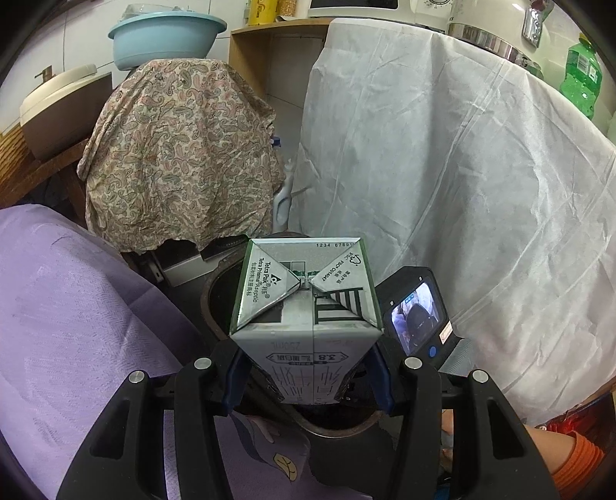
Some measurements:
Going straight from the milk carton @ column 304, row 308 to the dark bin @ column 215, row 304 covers 28 cm.
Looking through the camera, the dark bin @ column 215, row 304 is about 32 cm away.
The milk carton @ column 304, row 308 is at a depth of 8 cm.
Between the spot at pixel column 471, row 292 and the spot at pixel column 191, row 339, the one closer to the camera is the spot at pixel column 471, row 292.
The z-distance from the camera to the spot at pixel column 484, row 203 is 21 cm.
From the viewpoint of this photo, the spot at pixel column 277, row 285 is 9 cm away.
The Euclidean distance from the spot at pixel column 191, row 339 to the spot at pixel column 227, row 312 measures 9 cm.
